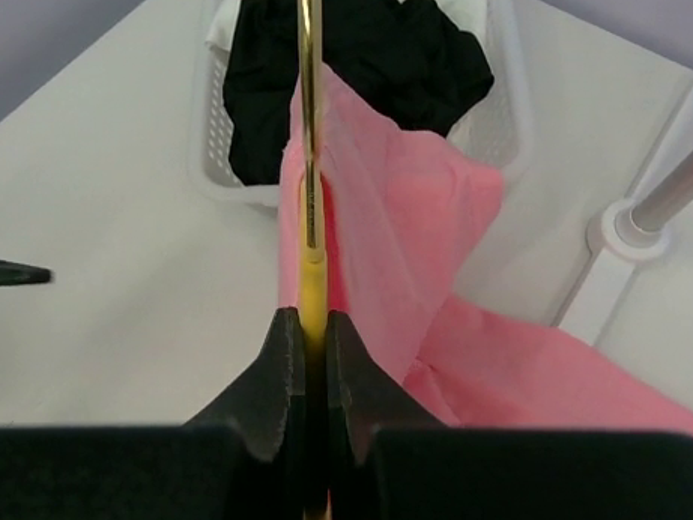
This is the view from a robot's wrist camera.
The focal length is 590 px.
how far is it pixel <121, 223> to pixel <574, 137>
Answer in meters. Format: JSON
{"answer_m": 0.434}
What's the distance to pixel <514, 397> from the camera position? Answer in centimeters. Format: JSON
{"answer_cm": 43.8}
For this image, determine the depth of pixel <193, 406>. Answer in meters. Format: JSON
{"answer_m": 0.474}
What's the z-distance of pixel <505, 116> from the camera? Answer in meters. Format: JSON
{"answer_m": 0.461}
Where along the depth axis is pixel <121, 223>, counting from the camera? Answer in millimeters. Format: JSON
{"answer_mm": 551}
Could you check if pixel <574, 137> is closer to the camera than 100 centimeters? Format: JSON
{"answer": true}
